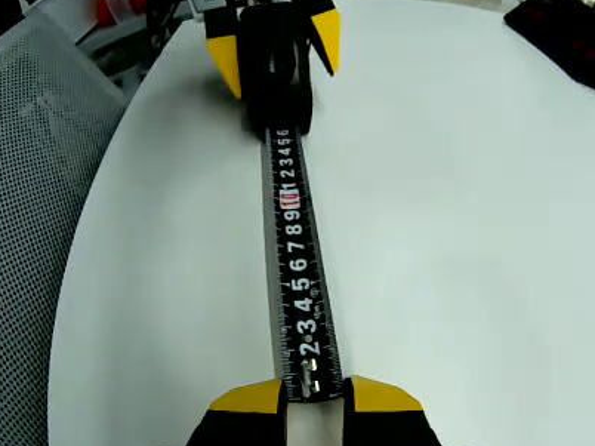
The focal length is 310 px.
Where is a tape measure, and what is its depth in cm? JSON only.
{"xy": [310, 365], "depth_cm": 11.8}
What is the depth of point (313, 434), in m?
0.110
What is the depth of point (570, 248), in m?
0.149
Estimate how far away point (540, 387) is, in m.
0.110
